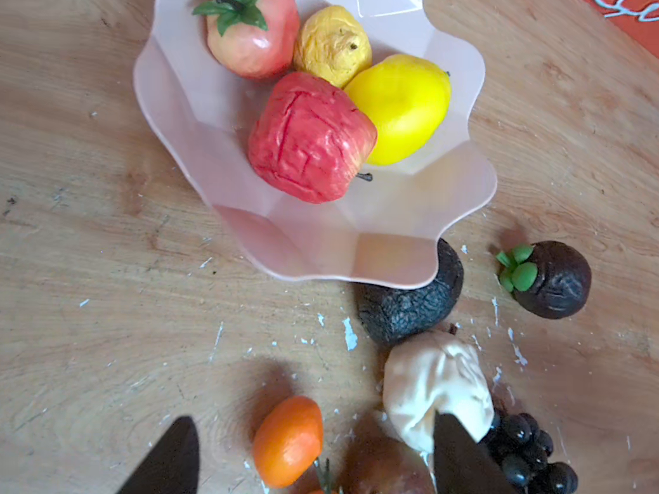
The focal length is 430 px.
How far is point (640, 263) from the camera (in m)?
0.504
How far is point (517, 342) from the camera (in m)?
0.374
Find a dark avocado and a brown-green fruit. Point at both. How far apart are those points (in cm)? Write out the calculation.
Dark avocado: at (398, 314), depth ~ 27.2 cm
Brown-green fruit: at (389, 488), depth ~ 23.6 cm
Offset across the image ~ 8.2 cm
Depth offset = 27.2 - 23.6 = 3.6 cm
Distance = sqrt(offset across the image**2 + depth offset**2) = sqrt(8.2**2 + 3.6**2) = 9.0 cm
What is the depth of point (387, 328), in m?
0.272
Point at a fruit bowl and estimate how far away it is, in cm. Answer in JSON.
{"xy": [364, 237], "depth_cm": 28.5}
